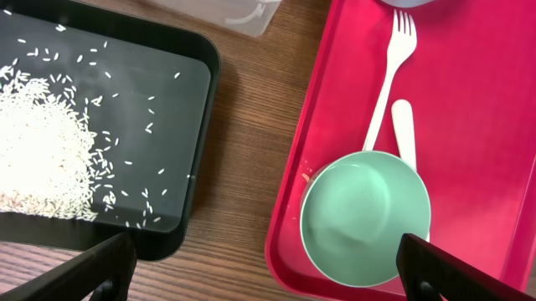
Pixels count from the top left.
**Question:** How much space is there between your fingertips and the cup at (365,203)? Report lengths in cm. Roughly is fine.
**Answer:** Around 21 cm

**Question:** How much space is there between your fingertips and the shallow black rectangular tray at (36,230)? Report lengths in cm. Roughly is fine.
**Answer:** Around 23 cm

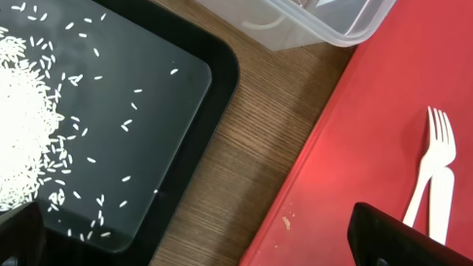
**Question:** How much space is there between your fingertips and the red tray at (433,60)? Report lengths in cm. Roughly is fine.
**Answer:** Around 30 cm

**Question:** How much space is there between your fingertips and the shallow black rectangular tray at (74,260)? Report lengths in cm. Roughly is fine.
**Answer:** Around 17 cm

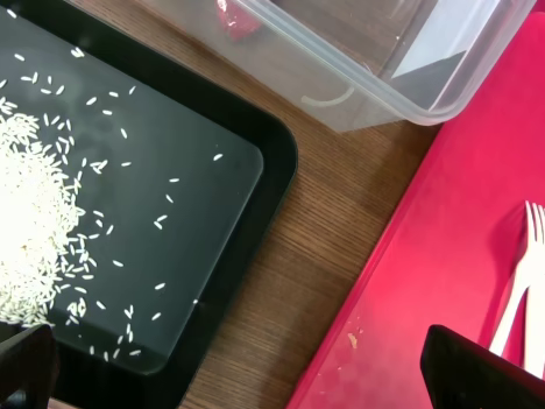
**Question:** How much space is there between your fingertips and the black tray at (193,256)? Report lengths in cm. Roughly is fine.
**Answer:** Around 15 cm

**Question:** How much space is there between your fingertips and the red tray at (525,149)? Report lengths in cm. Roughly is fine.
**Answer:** Around 30 cm

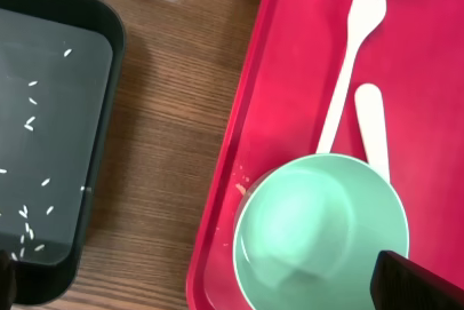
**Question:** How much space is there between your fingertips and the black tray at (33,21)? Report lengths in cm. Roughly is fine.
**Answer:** Around 22 cm

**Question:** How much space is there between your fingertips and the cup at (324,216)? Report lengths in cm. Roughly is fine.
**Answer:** Around 21 cm

